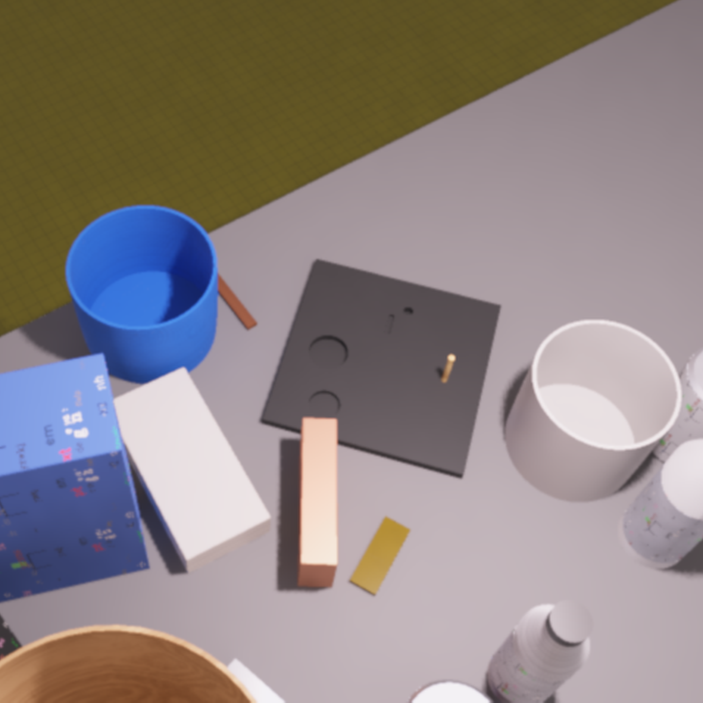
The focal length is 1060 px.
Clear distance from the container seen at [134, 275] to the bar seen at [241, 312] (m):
0.012
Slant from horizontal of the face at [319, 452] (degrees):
0
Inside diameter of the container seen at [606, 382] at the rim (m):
0.118
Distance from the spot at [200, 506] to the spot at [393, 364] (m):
0.241
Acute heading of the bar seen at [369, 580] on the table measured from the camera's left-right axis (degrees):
62
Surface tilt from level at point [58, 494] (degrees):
90
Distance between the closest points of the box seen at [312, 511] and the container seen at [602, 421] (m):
0.162
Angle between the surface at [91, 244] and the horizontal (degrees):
90
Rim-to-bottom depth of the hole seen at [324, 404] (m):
0.005
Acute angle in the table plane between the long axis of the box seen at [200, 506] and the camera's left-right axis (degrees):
59
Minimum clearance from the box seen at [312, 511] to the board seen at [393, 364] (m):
0.004
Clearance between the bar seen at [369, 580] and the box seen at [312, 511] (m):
0.015
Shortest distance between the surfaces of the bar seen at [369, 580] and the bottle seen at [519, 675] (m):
0.108
